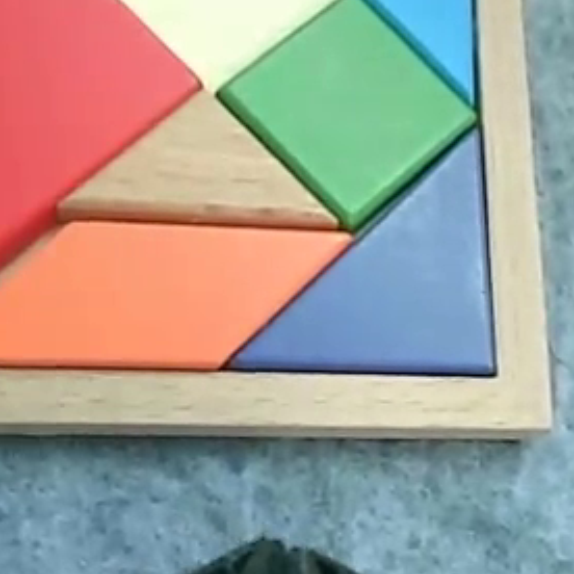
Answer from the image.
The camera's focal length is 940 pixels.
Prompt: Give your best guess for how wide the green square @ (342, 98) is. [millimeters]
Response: 36 millimeters

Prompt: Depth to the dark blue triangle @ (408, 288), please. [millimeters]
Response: 172 millimeters

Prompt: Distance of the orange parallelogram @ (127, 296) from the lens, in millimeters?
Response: 162 millimeters

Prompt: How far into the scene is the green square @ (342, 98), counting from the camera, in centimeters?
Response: 17.7 centimeters

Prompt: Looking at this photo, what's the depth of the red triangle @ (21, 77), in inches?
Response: 6.6 inches

